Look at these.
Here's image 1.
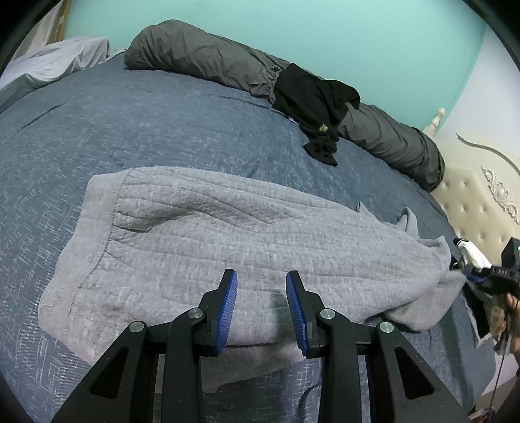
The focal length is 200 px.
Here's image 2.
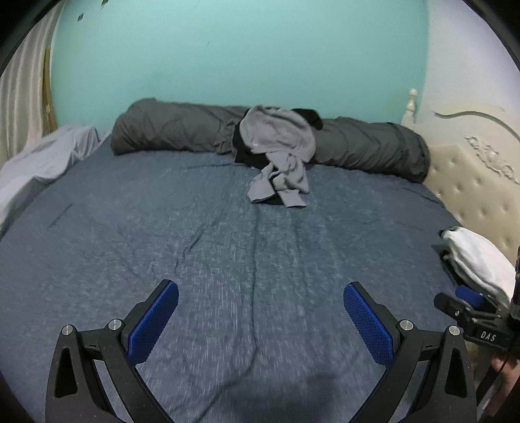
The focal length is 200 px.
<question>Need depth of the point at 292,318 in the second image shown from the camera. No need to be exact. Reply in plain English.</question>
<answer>Maybe 33 centimeters.</answer>
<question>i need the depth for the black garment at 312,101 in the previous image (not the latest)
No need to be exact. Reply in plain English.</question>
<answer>It's roughly 64 centimeters from the lens.</answer>
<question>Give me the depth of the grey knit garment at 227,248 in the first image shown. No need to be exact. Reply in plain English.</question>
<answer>The depth is 16 centimeters.</answer>
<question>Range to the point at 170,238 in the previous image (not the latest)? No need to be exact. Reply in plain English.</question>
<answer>Looks like 15 centimeters.</answer>
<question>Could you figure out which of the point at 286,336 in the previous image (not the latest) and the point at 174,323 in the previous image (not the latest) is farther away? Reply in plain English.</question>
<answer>Looks like the point at 286,336 in the previous image (not the latest).</answer>
